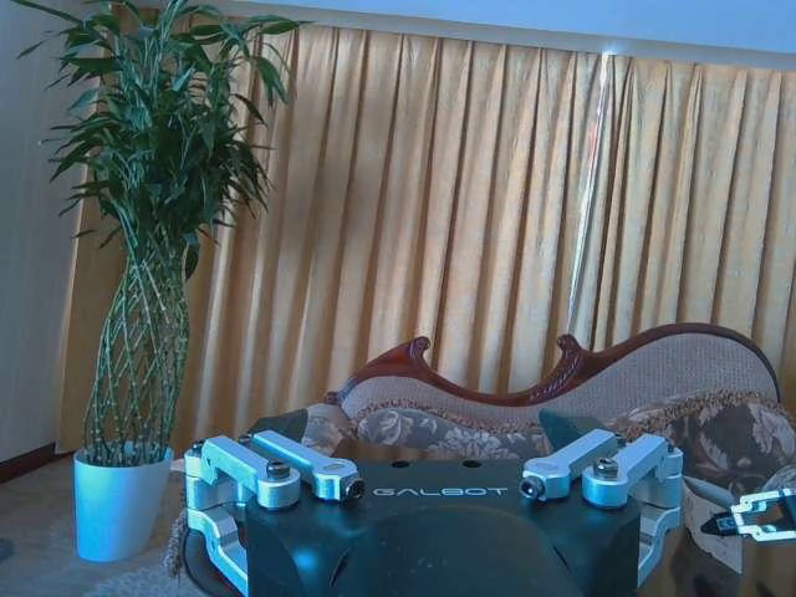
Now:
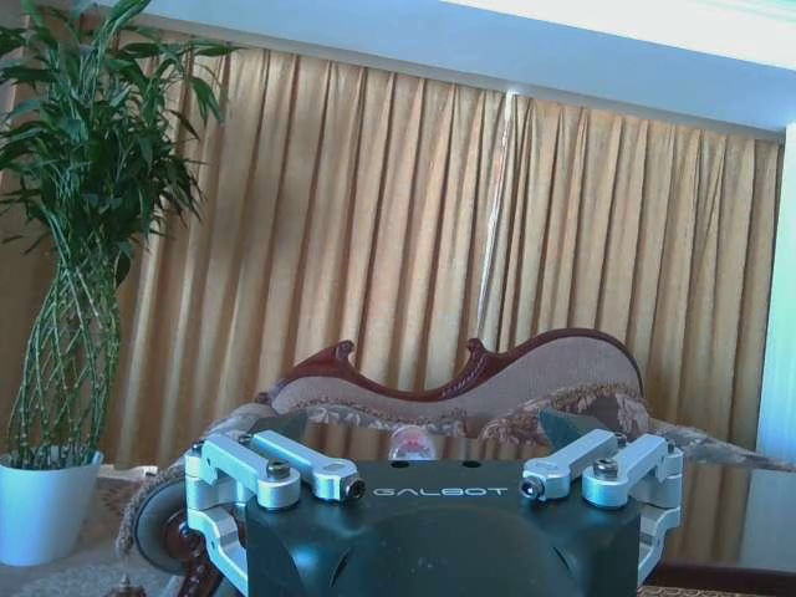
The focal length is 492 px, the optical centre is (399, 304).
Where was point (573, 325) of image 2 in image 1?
[686, 319]
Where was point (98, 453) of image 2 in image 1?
[169, 450]
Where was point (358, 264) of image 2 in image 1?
[435, 253]
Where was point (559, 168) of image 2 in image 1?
[666, 137]
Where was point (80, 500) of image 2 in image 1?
[151, 498]
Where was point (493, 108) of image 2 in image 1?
[585, 73]
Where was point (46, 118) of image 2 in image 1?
[114, 109]
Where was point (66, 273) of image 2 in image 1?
[135, 266]
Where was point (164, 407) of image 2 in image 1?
[237, 403]
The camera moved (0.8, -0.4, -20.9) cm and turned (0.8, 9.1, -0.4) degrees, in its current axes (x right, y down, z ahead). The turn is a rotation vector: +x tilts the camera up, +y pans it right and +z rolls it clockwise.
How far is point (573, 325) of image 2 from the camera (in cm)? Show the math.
Match in image 1: (686, 319)
Lens distortion: small
Corrected for the turn = (686, 319) rotated by (-0.8, -9.1, 0.4) degrees = (589, 326)
Shift in x = 589 - 573 = 16 px
Pixels from centre = 589 - 399 = 190 px
Depth = (focal length * move right - pixels from centre * move ahead) / shift = (492 * 0.8 - 190 * (-20.9)) / 16 = (393.6 - (-3971)) / 16 = 4364.6 / 16 = 272.8 cm
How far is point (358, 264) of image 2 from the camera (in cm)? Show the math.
Match in image 1: (435, 253)
Lens distortion: small
Corrected for the turn = (435, 253) rotated by (-0.8, -9.1, 0.4) degrees = (357, 260)
Shift in y = 260 - 264 = -4 px, too small to triangulate
Depth by eye: about 262.7 cm
